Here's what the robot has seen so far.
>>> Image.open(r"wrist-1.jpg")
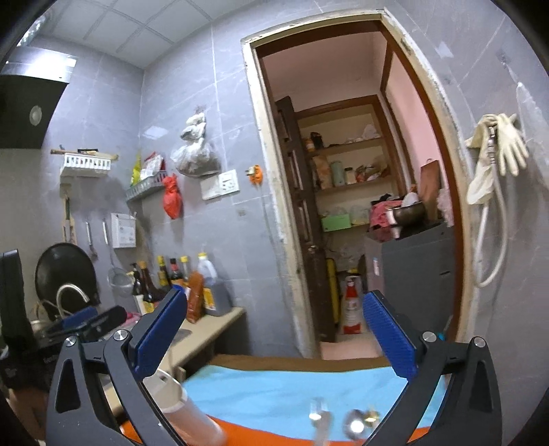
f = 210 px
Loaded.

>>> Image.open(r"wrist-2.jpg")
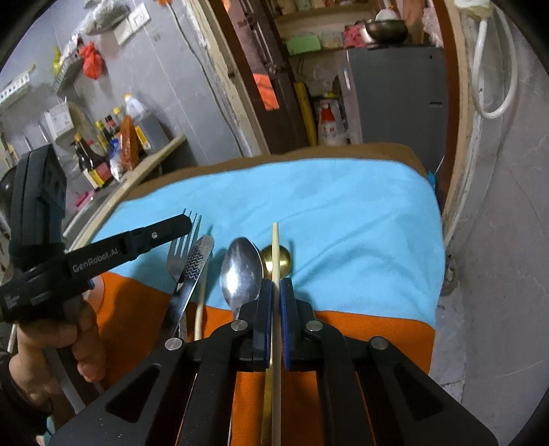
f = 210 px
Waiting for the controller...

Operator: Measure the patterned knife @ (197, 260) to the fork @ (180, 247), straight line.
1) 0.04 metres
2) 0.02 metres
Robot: 1
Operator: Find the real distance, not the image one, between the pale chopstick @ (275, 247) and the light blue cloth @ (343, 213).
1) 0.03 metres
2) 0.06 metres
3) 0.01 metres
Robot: 2
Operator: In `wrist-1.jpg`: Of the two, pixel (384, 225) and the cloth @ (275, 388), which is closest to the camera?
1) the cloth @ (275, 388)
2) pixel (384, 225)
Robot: 1
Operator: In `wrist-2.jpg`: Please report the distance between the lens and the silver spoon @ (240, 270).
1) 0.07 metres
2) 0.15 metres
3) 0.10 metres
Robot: 2
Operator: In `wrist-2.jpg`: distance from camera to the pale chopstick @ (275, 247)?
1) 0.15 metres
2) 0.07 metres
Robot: 1
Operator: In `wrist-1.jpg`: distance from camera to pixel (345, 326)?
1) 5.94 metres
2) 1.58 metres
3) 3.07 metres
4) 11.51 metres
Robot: 2
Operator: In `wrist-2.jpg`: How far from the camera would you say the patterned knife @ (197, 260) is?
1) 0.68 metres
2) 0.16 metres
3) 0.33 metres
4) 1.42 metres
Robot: 2
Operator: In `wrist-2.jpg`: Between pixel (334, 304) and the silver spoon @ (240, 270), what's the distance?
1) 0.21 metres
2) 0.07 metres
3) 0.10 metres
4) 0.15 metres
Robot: 2
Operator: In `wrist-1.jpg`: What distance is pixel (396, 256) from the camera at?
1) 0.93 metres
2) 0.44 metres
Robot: 1
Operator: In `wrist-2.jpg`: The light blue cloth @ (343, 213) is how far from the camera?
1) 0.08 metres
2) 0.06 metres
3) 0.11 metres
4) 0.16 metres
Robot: 4
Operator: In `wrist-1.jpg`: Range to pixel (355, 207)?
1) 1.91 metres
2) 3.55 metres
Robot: 1
